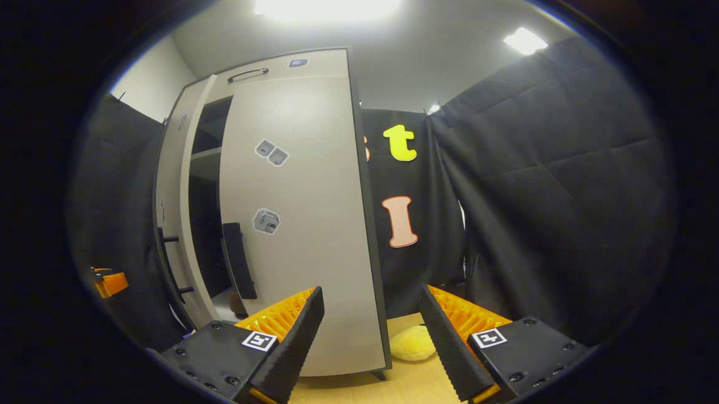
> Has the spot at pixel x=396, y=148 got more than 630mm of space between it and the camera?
yes
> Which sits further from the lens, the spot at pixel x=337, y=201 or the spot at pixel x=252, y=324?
spot at pixel x=337, y=201
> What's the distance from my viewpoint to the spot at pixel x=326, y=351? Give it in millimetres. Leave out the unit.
287
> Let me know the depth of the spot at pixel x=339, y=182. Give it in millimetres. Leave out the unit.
320
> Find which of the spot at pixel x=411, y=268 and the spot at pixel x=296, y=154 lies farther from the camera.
spot at pixel x=411, y=268
